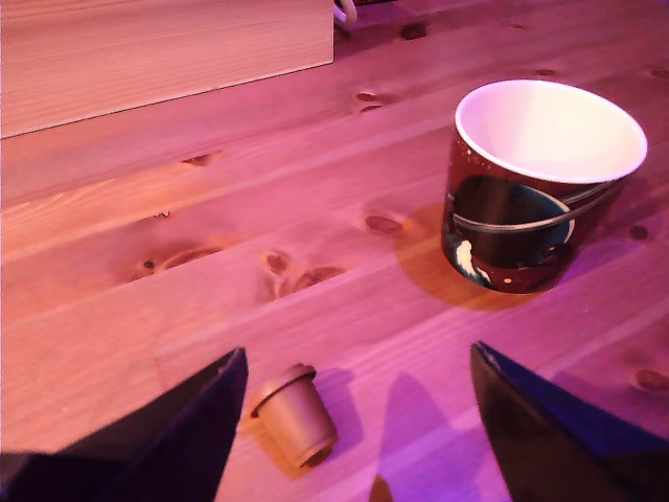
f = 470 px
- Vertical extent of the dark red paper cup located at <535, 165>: 3.1 inches
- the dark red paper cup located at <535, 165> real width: 2.9 inches
